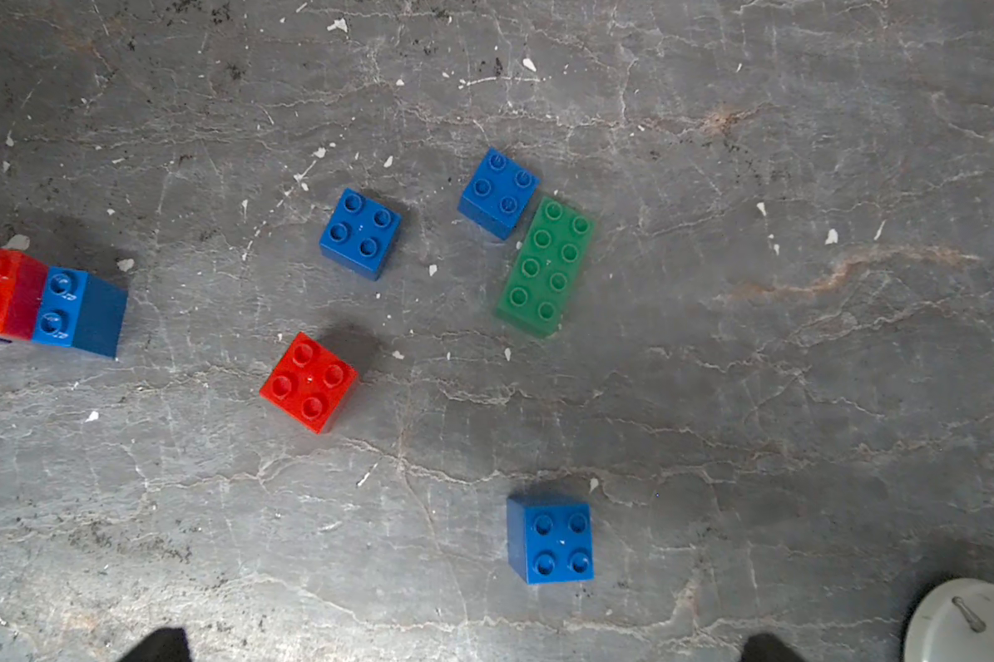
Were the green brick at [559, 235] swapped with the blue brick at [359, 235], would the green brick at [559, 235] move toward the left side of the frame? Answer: Yes.
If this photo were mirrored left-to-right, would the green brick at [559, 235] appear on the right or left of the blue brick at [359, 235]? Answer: Left.
